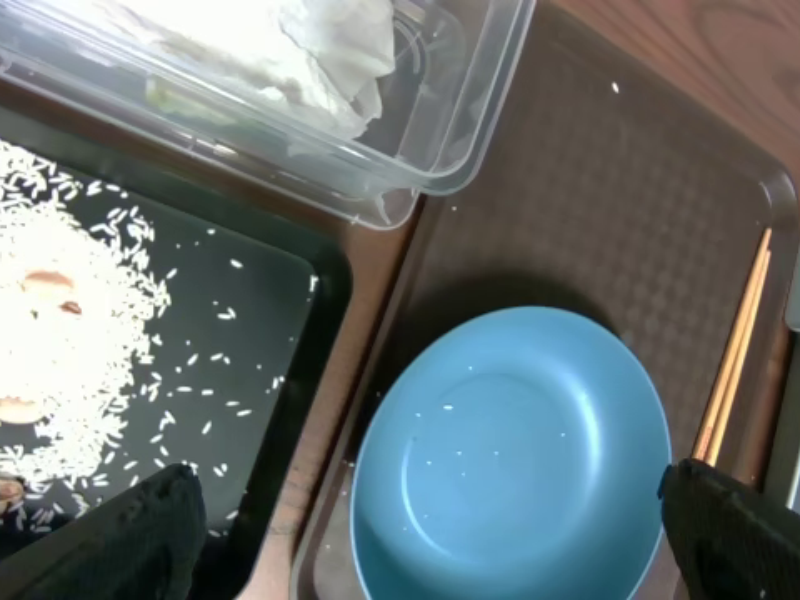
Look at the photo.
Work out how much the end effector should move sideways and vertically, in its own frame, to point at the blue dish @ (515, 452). Right: 55 mm; down: 162 mm
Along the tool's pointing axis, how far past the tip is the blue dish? 192 mm
